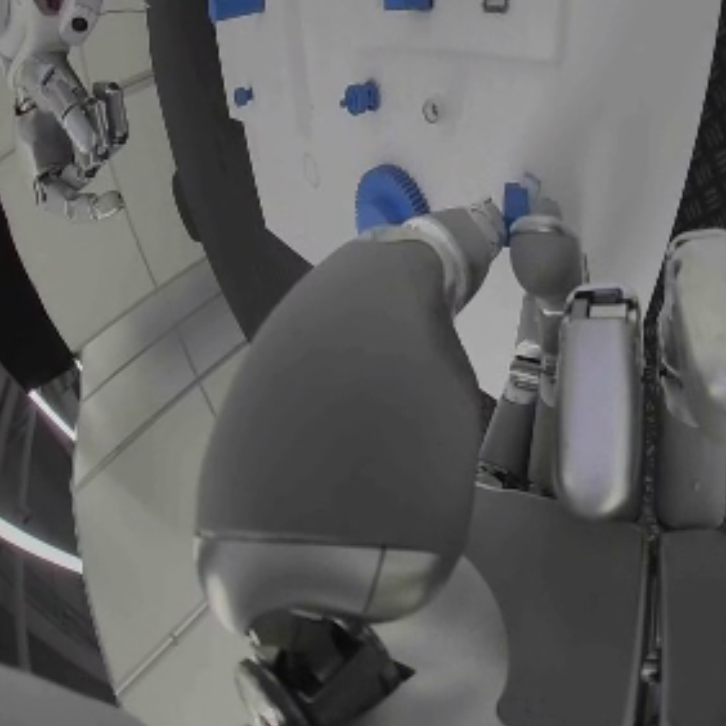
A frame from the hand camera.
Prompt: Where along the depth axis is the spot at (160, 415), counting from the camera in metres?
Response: Approx. 1.64 m.

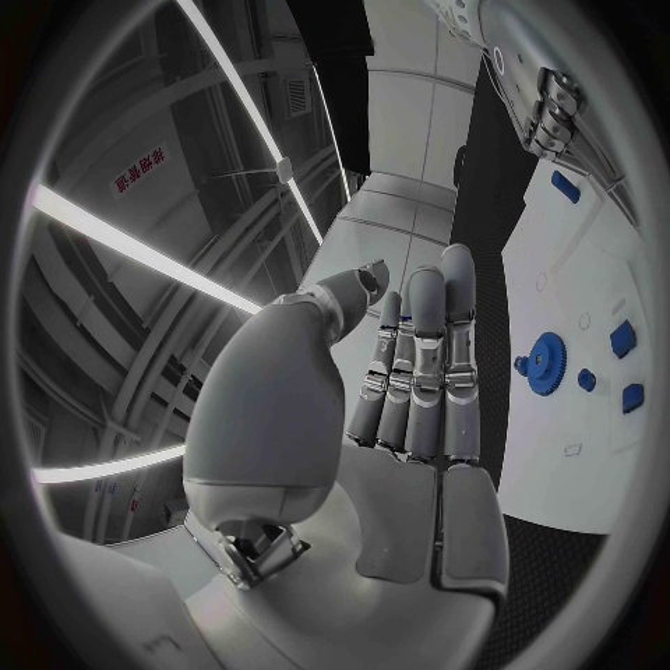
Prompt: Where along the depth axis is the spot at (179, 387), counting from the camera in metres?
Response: Approx. 1.51 m.

